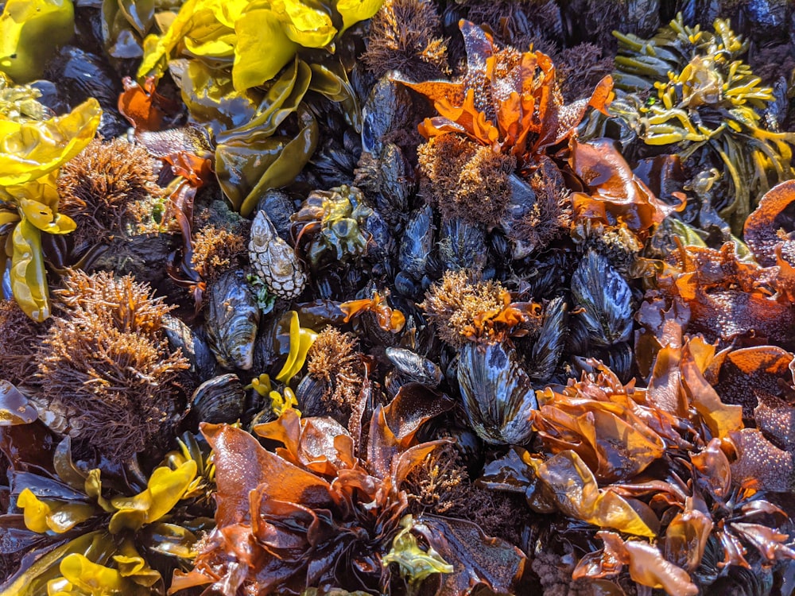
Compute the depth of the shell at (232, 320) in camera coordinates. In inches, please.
13.5
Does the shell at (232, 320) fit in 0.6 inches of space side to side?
no
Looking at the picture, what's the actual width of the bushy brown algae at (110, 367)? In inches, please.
4.2
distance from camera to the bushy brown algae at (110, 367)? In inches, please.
12.0
